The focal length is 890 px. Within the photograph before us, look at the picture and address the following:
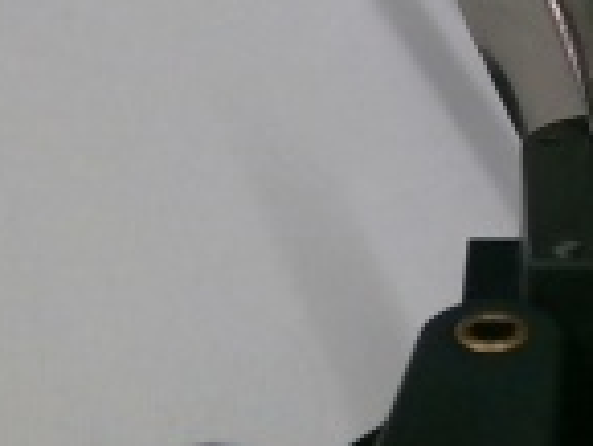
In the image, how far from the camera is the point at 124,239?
18.7 centimetres

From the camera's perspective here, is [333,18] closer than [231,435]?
No

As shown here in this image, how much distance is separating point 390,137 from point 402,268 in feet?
0.103

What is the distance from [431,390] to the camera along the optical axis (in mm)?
63

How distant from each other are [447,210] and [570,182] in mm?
92

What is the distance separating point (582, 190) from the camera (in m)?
0.083

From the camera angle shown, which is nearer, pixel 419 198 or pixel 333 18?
pixel 419 198

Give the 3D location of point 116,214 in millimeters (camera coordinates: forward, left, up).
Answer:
(191, 34, 2)

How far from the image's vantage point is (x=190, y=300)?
17.8 cm

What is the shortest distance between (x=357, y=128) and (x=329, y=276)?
3.5 centimetres

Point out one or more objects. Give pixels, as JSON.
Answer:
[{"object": "metal spoon", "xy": [513, 18]}]

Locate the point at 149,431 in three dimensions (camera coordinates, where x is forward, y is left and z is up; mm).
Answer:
(166, 23, -35)

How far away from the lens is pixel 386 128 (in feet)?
0.623

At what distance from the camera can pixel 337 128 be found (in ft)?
0.631

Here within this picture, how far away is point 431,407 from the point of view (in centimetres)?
6.1

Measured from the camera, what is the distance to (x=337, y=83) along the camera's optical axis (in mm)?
199
